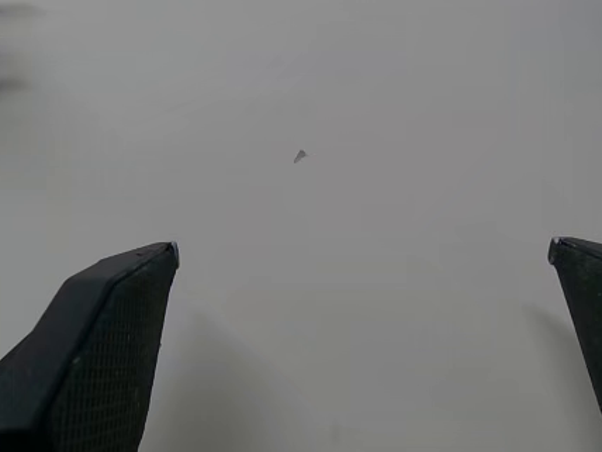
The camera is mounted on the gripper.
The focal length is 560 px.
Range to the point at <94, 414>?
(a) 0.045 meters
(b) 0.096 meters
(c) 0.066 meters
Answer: (c) 0.066 meters
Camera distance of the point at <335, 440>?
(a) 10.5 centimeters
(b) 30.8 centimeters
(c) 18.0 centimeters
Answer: (a) 10.5 centimeters
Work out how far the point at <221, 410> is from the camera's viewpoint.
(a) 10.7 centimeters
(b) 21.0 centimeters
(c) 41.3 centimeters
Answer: (a) 10.7 centimeters
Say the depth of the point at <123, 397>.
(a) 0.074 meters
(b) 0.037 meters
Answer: (a) 0.074 meters
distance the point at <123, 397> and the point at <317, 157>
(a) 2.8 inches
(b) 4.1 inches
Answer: (b) 4.1 inches
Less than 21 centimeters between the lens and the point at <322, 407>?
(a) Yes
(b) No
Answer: (a) Yes
